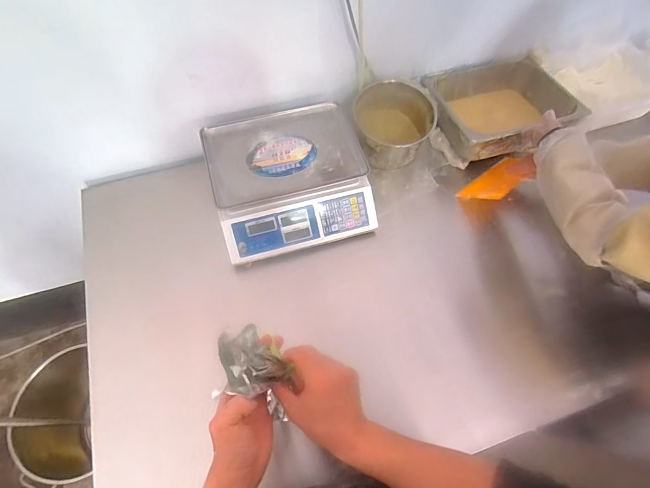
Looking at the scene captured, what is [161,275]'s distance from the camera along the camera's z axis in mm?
760

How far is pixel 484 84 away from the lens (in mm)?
1039

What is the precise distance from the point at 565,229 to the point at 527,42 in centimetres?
59.1

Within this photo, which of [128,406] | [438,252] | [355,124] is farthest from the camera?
[438,252]

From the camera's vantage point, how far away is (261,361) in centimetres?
46.1

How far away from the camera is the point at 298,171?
31.64 inches

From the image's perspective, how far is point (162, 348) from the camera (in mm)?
756

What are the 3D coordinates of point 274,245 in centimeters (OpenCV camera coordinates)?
(-11.0, 0.3, 80.9)

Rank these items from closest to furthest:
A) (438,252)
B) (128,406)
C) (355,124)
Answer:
(128,406)
(355,124)
(438,252)

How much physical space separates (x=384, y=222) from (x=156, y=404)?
0.669 metres

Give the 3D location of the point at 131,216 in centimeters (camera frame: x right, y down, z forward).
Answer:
(-37.7, -5.4, 72.5)

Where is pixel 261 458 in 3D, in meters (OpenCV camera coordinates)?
(-0.077, 0.260, 0.449)

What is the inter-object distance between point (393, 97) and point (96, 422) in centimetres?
96.3

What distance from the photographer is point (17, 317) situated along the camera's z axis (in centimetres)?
161.4

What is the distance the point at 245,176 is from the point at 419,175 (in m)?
0.444

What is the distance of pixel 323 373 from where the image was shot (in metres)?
0.472

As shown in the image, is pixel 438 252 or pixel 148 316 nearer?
pixel 148 316

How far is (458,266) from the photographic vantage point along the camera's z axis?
100.2cm

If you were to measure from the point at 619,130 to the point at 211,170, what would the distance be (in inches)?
45.68

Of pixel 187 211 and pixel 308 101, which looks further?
pixel 308 101

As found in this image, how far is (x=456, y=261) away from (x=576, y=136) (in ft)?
1.302

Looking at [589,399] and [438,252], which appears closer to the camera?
[589,399]

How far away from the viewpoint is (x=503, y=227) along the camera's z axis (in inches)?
37.78
